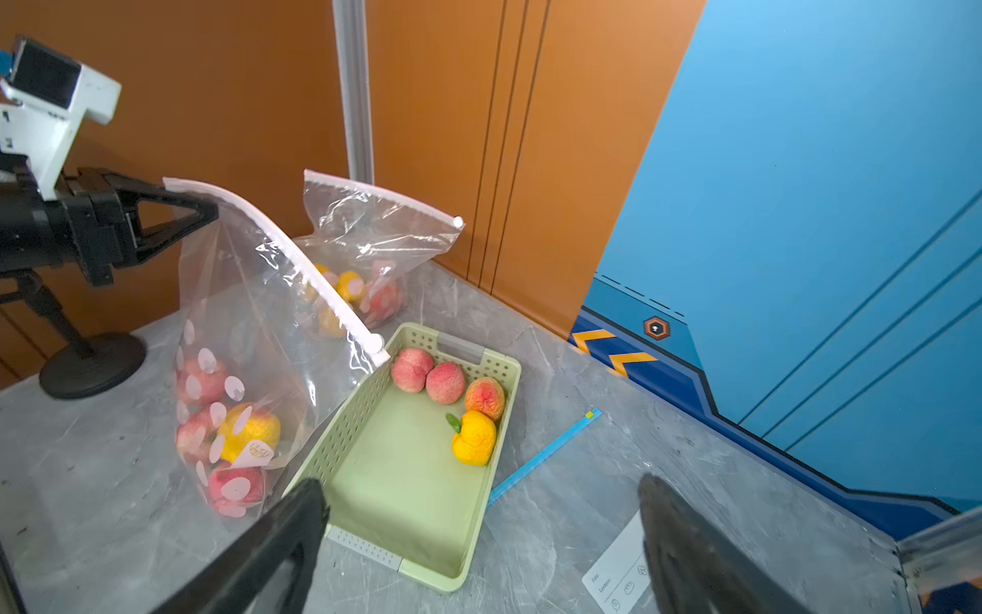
For the fingertips to be even with the yellow fruit at (473, 438), the arm must advance 282 mm.
Depth-wise, along the approach, the green basket at (340, 425) lies in front of the fingers by 269 mm.
In this image, the yellow fruit at (473, 438) sits on the gripper's left.
The off-center distance of the green basket at (340, 425) from the gripper centerline is 185 mm to the left.
The white slider at (375, 343) is located 214 mm from the end effector's fingertips.
